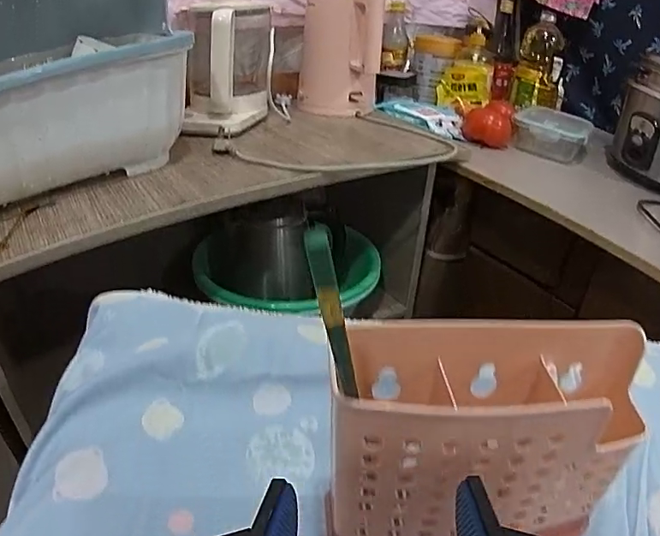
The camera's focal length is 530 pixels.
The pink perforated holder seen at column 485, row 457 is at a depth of 23.7 centimetres.
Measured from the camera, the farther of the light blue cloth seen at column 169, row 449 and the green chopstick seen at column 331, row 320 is the light blue cloth.
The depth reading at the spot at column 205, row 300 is 101.3 centimetres.
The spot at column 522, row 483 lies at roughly 25.4 centimetres from the camera.
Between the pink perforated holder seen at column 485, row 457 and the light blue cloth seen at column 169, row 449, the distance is 23.7 centimetres.
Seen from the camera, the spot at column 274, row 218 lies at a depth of 85.9 centimetres.
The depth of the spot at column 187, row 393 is 40.4 centimetres.
